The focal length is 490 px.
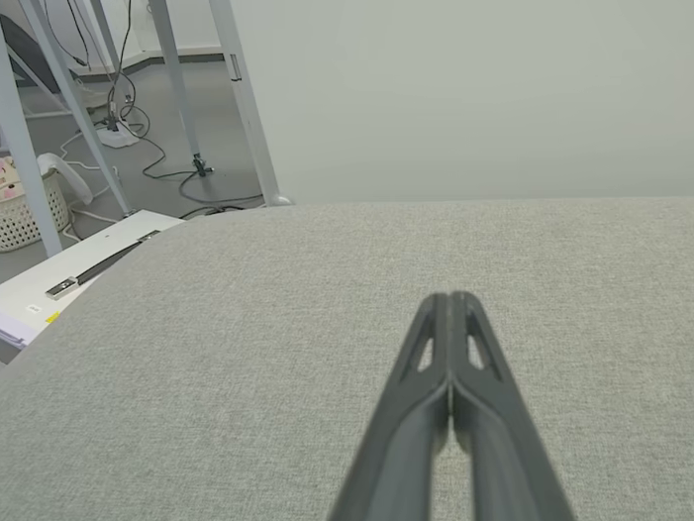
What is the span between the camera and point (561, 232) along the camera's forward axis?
0.35 meters

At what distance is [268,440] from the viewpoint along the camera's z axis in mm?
243

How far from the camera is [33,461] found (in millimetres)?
265

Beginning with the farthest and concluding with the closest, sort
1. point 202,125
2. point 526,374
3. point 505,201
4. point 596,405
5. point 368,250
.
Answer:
point 202,125 > point 505,201 > point 368,250 > point 526,374 > point 596,405

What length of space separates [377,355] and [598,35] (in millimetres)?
456

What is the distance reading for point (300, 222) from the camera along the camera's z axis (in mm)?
438

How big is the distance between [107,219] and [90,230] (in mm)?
44

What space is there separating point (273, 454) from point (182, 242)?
0.865 ft

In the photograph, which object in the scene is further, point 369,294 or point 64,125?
point 64,125

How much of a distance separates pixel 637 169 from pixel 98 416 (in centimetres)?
60.8

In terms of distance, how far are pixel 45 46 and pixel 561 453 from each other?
1276 mm

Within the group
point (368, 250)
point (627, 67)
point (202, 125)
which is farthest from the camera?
point (202, 125)

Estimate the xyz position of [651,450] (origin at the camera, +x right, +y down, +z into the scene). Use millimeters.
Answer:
(136, 86, 194)

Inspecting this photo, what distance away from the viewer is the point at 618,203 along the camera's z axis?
0.39 meters

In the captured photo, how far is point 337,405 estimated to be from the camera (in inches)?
9.90

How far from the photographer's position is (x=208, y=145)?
1620 mm

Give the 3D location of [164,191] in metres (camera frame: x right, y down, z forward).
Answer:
(-0.469, -0.179, 1.359)

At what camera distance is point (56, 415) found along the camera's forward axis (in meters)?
0.29

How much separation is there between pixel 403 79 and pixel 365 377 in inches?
17.23

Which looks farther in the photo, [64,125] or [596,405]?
[64,125]

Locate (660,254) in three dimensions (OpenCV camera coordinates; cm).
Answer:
(21.9, -0.5, 30.6)

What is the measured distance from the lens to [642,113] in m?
0.53

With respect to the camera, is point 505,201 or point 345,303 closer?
point 345,303
